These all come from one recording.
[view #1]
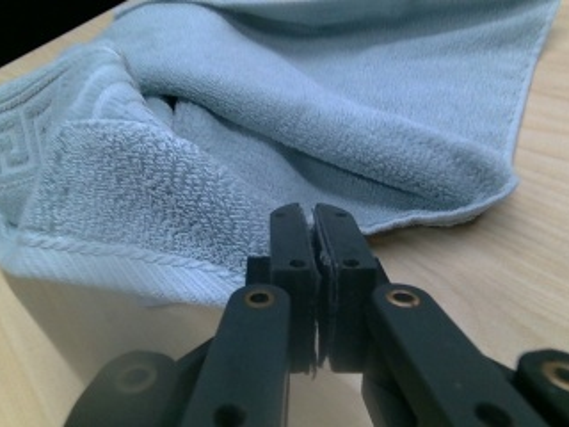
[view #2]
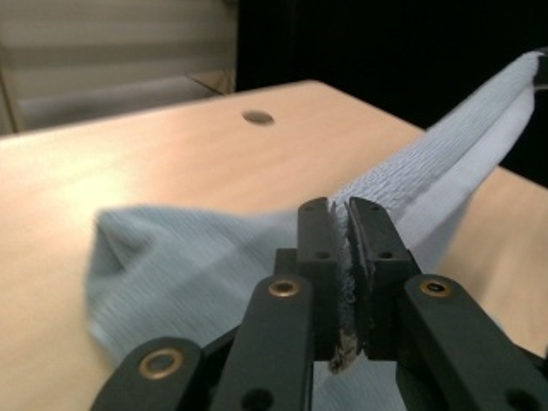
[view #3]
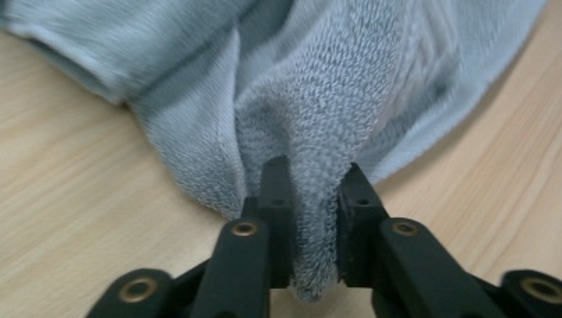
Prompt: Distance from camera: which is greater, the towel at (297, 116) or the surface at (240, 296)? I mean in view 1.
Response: The towel at (297, 116)

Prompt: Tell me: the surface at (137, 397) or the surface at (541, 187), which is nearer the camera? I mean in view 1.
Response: The surface at (137, 397)

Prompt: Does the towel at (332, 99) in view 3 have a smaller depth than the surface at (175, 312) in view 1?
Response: Yes

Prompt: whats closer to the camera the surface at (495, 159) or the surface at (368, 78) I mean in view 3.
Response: The surface at (368, 78)

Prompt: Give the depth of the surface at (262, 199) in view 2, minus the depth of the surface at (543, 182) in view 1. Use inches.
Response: 8.7 in

